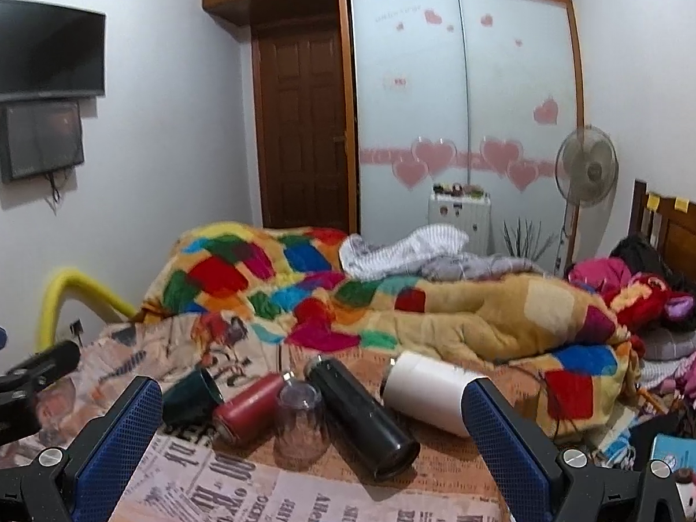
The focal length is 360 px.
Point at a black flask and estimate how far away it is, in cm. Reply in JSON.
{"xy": [363, 420], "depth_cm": 39.3}
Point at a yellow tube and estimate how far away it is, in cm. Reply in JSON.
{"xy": [60, 299], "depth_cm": 127.9}
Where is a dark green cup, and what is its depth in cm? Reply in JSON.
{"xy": [193, 395], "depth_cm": 45.7}
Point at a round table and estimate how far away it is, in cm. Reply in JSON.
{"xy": [297, 513], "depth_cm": 33.9}
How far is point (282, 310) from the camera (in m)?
0.996
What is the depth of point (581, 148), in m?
1.298
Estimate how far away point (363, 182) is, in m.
2.244
